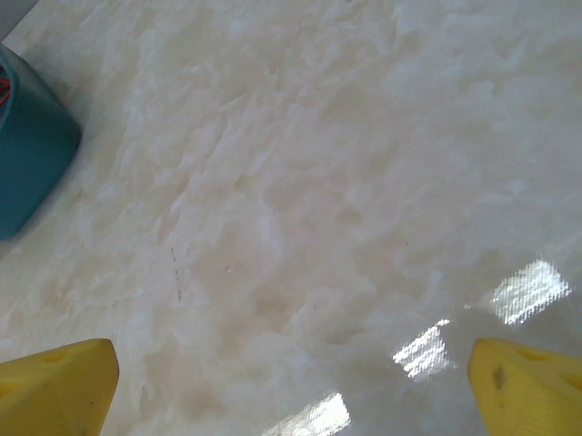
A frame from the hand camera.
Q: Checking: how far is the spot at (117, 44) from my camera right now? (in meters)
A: 0.351 meters
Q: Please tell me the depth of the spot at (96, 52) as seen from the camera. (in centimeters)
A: 36.5 centimeters
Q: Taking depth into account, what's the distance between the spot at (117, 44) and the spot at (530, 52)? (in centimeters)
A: 35.2 centimeters
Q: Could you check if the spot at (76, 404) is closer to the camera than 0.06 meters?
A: nope
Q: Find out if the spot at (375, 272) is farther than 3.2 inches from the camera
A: yep
